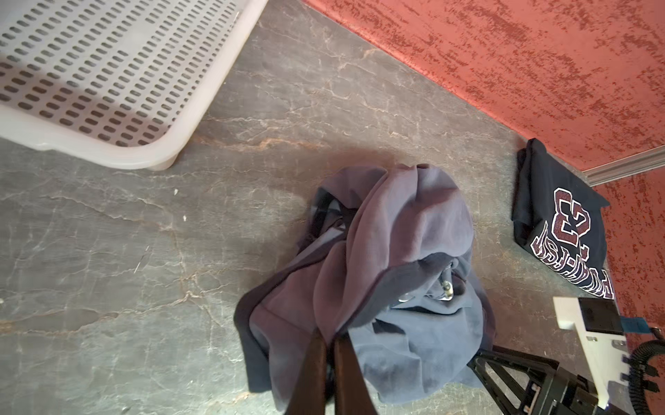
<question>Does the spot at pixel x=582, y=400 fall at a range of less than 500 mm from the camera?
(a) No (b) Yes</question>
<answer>b</answer>
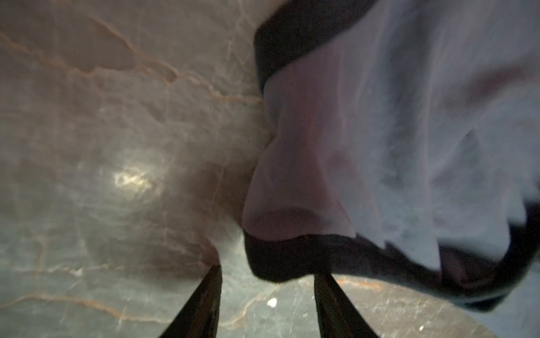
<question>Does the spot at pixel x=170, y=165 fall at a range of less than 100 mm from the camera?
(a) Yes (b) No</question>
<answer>a</answer>
